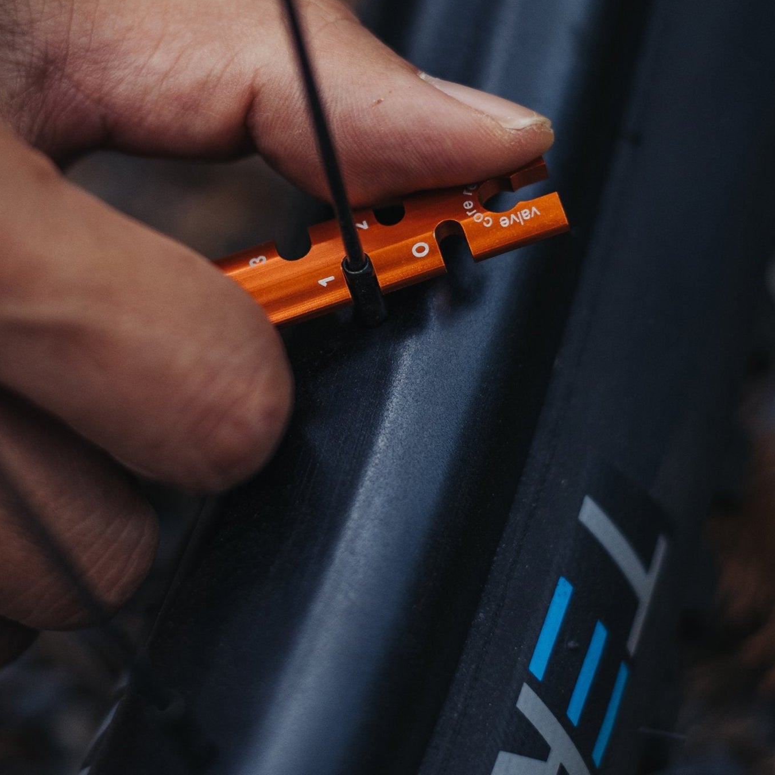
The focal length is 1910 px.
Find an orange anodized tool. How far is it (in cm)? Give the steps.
Location: (395, 245)
Edge pixels: (247, 289), (555, 198)
Span in pixels = √((555 - 247)² + (289 - 198)²) = 321 px
Physical span ≈ 3.8 cm
Depth = focal length × physical span / span in pixels = 1910 × 3.8 / 321 = 22.6 cm
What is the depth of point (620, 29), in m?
0.24
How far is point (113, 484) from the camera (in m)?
0.22
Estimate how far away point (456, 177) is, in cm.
22.6
